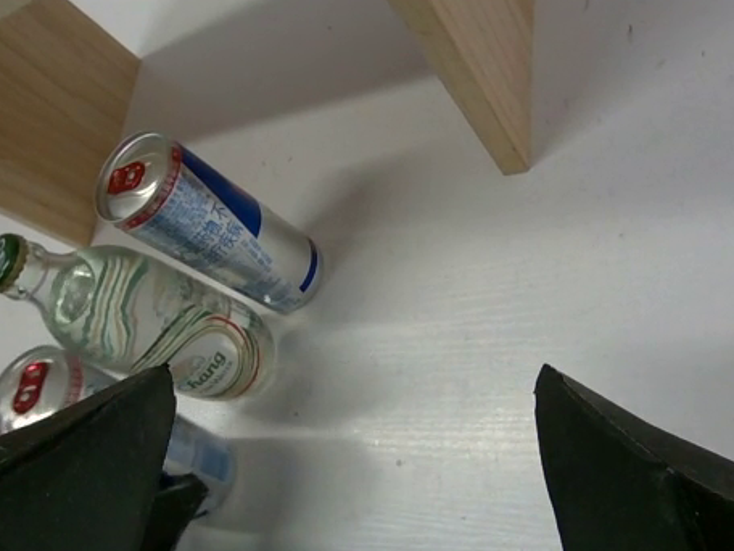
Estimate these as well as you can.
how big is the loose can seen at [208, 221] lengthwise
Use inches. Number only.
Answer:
5.4
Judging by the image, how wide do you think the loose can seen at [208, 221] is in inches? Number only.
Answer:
2.0
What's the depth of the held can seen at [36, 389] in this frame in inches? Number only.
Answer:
11.1
